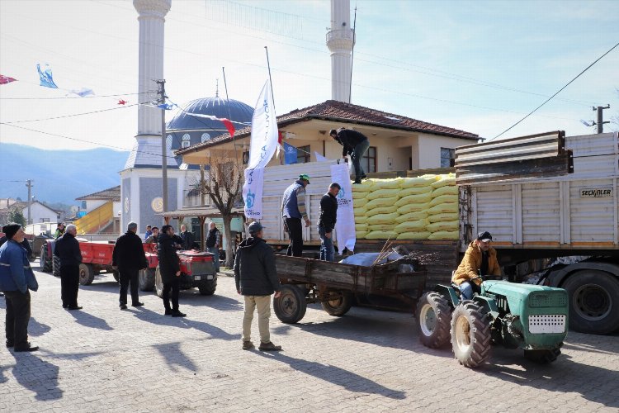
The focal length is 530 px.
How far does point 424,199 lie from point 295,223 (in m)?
2.70

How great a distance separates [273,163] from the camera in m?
24.3

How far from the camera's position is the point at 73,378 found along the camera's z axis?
618cm

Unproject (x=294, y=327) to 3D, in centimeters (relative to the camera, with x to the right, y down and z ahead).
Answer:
(-27, 210, 920)

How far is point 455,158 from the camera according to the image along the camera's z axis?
10.7 metres

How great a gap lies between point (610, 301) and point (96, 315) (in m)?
9.43

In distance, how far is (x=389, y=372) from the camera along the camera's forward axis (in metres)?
6.41

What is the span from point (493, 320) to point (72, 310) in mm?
8832

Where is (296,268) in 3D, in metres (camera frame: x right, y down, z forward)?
(-0.22, 1.07, 9.25)

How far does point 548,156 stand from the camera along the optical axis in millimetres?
8922

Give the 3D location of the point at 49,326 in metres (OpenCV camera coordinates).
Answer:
(-4.65, 2.15, 9.50)

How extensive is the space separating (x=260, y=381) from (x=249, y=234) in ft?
7.61

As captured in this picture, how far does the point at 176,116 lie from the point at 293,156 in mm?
36865

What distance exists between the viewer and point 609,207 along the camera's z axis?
860cm

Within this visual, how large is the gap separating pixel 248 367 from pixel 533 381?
132 inches

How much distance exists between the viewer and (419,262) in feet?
29.2

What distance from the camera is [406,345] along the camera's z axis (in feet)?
25.7

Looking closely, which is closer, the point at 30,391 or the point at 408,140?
the point at 30,391

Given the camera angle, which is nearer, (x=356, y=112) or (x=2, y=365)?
(x=2, y=365)

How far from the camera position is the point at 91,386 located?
5.88 metres

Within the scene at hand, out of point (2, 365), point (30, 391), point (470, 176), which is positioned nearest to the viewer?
point (30, 391)

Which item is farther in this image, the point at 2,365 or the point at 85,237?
the point at 85,237

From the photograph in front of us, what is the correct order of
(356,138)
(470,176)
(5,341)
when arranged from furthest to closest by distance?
(356,138) > (470,176) > (5,341)
